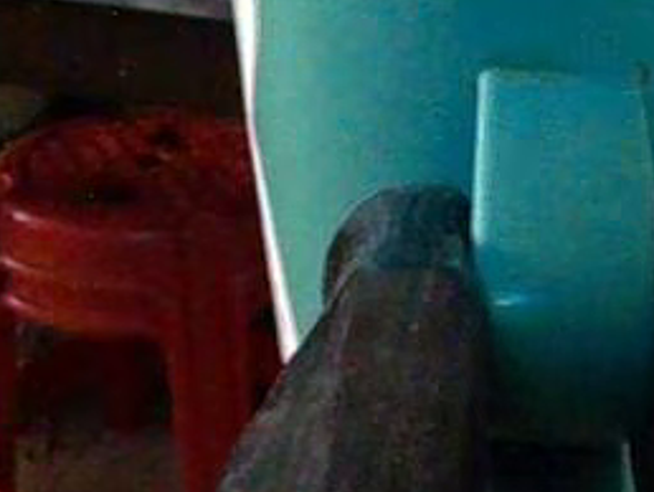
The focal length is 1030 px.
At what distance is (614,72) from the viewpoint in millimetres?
93

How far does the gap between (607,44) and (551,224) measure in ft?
0.071

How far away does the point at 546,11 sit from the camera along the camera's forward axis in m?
0.090

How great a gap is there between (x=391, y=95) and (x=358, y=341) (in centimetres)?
3.7

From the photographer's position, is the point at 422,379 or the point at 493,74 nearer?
the point at 422,379

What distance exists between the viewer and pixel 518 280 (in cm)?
7.8

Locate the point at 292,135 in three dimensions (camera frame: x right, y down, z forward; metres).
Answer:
(-0.004, -0.013, 0.120)

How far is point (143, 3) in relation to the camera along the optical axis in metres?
0.673

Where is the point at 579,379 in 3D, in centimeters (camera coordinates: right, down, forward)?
(1.9, 1.0, 7.8)

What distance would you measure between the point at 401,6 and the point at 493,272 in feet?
0.097

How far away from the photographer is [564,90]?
0.089 metres

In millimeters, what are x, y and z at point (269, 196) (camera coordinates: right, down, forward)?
(-7, -7, 135)

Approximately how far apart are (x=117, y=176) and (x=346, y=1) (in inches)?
36.80

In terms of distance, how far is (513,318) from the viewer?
3.03 inches

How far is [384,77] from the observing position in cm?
10.1

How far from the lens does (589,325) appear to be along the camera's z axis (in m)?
0.076

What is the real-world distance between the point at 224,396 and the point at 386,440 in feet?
3.058

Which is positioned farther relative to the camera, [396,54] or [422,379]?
[396,54]

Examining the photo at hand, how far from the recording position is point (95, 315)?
0.959m

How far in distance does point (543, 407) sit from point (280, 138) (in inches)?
2.18

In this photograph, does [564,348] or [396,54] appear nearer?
[564,348]
